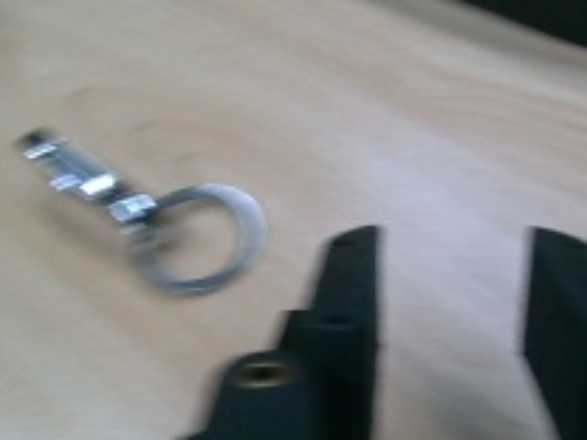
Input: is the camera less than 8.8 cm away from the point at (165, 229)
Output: no
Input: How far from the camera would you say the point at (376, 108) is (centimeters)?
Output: about 17.5 cm
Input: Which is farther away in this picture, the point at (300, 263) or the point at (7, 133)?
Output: the point at (7, 133)
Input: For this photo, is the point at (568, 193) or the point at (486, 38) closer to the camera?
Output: the point at (568, 193)
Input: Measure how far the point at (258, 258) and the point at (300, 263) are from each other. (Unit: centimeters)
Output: about 1.1 cm
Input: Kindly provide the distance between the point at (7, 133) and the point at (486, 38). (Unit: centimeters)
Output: about 14.9 cm
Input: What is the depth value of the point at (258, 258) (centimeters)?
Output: about 15.7 cm
